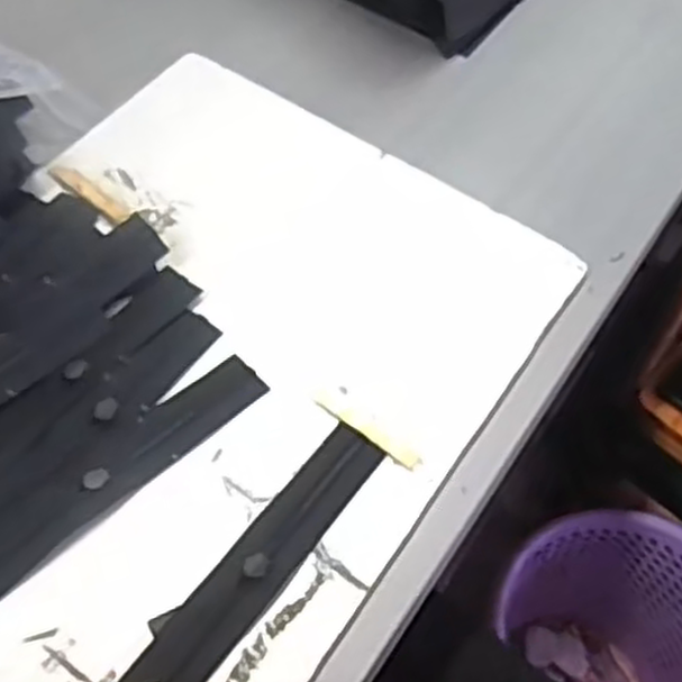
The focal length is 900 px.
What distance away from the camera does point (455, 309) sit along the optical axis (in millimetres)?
530

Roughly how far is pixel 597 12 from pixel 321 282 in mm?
359

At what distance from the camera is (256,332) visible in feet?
1.664

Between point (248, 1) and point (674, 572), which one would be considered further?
point (674, 572)

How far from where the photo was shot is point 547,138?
64.8 cm

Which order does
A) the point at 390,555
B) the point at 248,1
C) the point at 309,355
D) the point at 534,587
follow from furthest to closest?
the point at 534,587 → the point at 248,1 → the point at 309,355 → the point at 390,555

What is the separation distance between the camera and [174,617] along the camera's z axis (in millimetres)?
418

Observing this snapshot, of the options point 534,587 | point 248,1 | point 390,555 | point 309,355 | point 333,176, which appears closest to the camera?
point 390,555

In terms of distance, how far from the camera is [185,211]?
54.9 centimetres

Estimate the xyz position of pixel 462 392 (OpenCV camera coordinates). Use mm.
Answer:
(67, 28, 500)

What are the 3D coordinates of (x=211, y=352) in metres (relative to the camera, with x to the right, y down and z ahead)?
(-0.073, 0.006, 0.499)

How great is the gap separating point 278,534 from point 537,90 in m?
0.402

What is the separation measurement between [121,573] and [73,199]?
0.240 metres

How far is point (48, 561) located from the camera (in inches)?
16.95

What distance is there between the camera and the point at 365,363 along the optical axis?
1.649ft

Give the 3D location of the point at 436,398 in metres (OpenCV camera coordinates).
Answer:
(0.052, 0.031, 0.495)

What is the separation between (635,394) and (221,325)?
50.9 centimetres

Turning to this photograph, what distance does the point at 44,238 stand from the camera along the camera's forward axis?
52.3 centimetres

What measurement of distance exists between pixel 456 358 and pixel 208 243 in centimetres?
16.3

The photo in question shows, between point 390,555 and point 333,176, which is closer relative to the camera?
point 390,555

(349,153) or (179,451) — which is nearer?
(179,451)

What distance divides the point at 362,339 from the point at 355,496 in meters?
0.094

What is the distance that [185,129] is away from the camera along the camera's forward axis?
0.583 m
